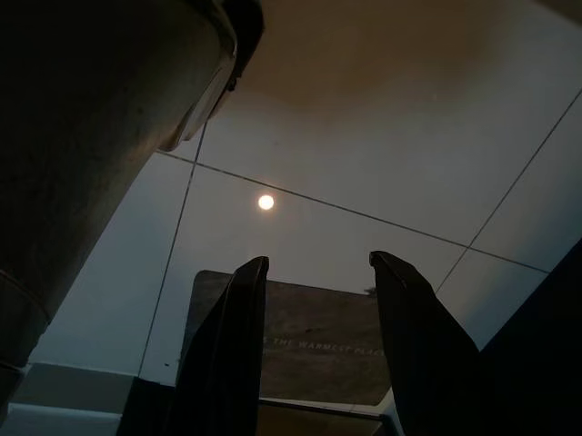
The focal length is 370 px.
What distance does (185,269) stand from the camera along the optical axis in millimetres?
729

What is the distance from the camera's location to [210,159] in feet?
2.022

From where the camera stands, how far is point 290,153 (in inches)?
24.28

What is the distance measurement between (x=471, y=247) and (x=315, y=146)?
38.9 cm

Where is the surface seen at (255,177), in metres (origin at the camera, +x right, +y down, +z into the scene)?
(-0.058, -0.060, 0.638)

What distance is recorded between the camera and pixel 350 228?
70.3 centimetres

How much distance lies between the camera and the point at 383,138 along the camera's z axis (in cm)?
60.7

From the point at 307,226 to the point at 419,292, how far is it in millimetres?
609

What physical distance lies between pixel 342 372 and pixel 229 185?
552 millimetres

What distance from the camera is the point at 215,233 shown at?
2.272ft

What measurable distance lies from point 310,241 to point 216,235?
0.178 metres

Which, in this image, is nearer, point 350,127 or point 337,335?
point 350,127

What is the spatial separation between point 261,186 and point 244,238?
114mm

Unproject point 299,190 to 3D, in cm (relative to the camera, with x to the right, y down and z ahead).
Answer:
(1.8, -3.9, 65.6)

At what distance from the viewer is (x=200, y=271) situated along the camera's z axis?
73.3 cm

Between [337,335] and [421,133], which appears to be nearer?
[421,133]

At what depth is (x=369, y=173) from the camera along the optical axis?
25.31 inches

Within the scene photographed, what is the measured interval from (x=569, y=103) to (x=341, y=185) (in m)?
0.386

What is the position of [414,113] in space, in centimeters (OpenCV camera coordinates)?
(19.8, -15.7, 58.4)

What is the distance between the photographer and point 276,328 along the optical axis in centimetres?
80.9
